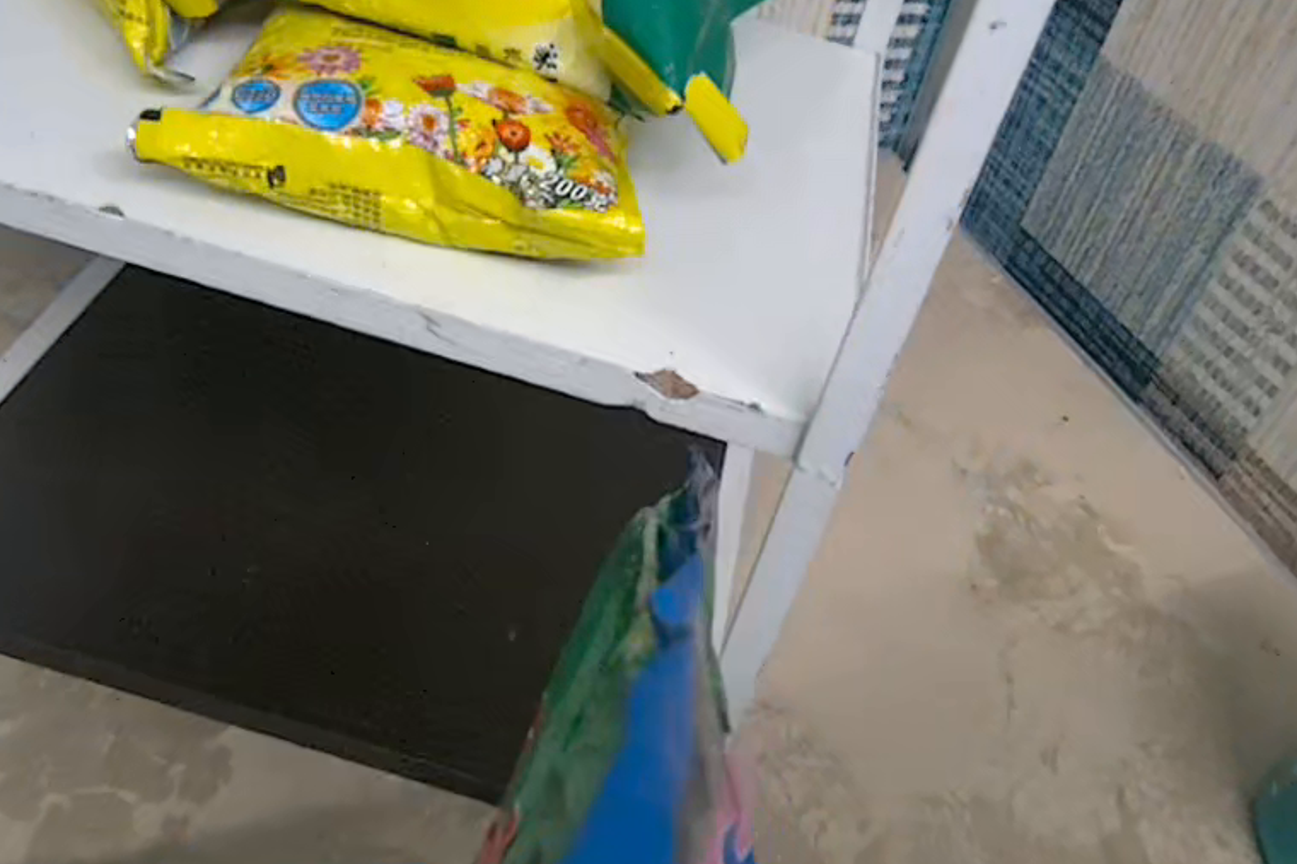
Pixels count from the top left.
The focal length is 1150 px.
**Question:** Suppose the planner mirrors the frame horizontally. Which side, right or left, holds the yellow fertilizer bag located at [364, 125]?
**Answer:** right

**Question:** Compared with the spot now at the image centre, does the yellow fertilizer bag located at [364, 125] slip out of the picture later or earlier when the camera turns left?
**Answer:** later

